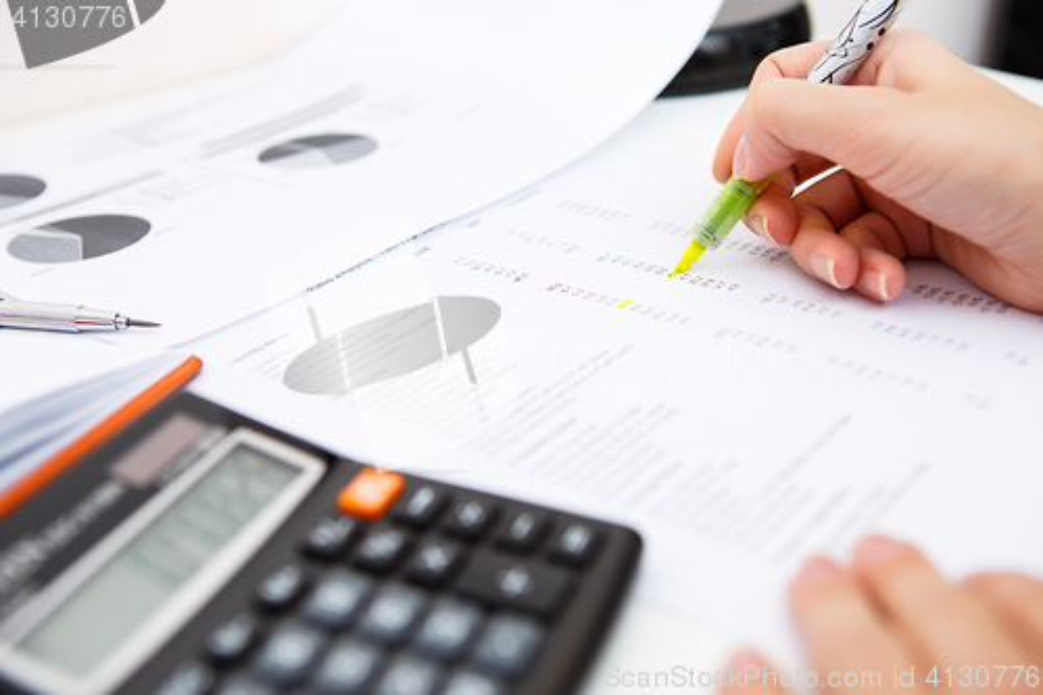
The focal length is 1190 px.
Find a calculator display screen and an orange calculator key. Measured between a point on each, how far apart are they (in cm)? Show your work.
Calculator display screen: at (157, 562), depth: about 19.7 cm
Orange calculator key: at (370, 493), depth: about 20.8 cm
Gap in the image plane: about 3.5 cm
Depth gap = 20.8 - 19.7 = 1.1 cm
Distance = sqrt(gap in the image plane^2 + depth gap^2) = sqrt(3.5^2 + 1.1^2) = 3.7 cm
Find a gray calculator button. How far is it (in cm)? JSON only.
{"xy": [288, 654], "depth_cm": 18.2}
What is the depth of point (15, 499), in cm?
20.4
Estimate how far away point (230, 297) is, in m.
0.295
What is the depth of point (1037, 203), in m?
0.256
